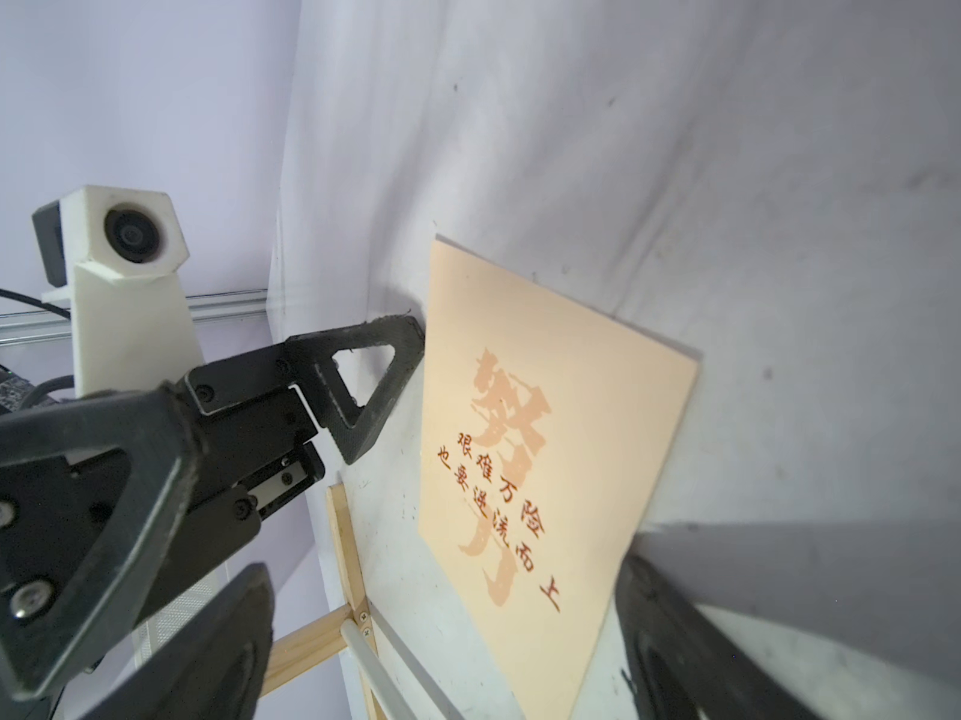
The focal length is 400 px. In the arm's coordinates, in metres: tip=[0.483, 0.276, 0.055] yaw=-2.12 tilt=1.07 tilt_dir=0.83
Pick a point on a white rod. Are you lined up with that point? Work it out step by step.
White rod: at (370, 671)
Where the gripper would land, going straight down: (568, 524)
Gap right in the image ≈ -0.137 m
Gap up in the image ≈ -0.199 m
Image right, in the arm's axes = (cos(yaw), sin(yaw)) = (cos(-2.12), sin(-2.12)) = (-0.522, -0.853)
Image up, in the arm's axes = (-sin(yaw), cos(yaw)) = (0.853, -0.522)
Move = gap right × image right + gap up × image up = -0.137 × (-0.522, -0.853) + (-0.199) × (0.853, -0.522) = (-0.098, 0.221) m
New position = tip + move = (0.483, 0.276) + (-0.098, 0.221) = (0.385, 0.497) m
Distance to move = √((-0.098)² + 0.221²) = 0.242 m
Lined up (within 0.02 m)? 0.242 ≥ 0.02, so no
